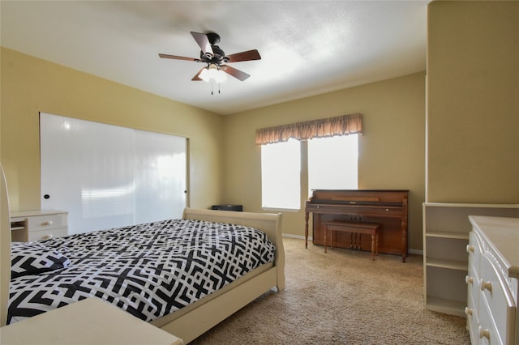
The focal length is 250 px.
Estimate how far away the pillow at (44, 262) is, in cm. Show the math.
Edges: (11, 260), (70, 261)
True size ≈ 30.8 cm
Apparent size = √((70 - 11)² + (261 - 260)²) = 59 px
Depth = focal length · true size / apparent size = 250 · 30.8 / 59 = 130.5 cm
